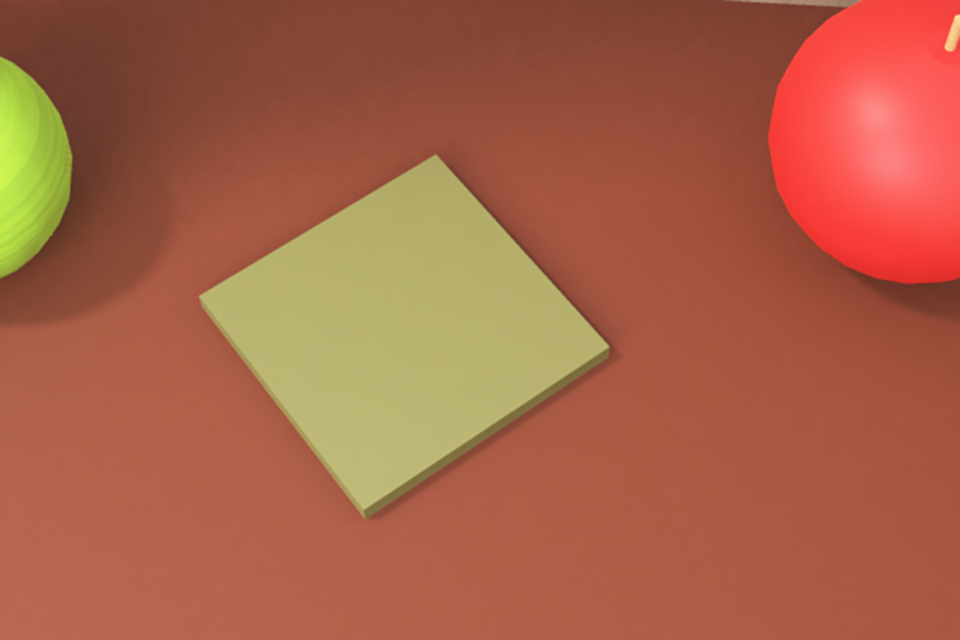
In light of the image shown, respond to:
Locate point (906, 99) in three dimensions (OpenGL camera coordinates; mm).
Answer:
(101, 52, -402)

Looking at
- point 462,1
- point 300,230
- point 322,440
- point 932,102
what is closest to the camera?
point 932,102

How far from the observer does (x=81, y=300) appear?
17.94 inches

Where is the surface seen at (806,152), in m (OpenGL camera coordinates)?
(0.081, 0.041, -0.418)

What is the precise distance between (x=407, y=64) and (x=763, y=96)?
104 mm

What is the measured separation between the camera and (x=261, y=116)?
19.17 inches

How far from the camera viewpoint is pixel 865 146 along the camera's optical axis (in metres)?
0.406

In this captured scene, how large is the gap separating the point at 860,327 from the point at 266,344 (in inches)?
6.18

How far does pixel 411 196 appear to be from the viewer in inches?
18.31

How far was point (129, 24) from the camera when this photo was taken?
1.658ft

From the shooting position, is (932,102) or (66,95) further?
(66,95)

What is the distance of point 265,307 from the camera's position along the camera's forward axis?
0.447 metres

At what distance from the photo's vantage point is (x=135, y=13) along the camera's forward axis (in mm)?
508

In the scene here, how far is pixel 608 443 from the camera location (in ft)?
1.416

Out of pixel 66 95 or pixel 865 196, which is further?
pixel 66 95

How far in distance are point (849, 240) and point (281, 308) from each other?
148mm

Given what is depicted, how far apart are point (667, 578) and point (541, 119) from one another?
144 millimetres
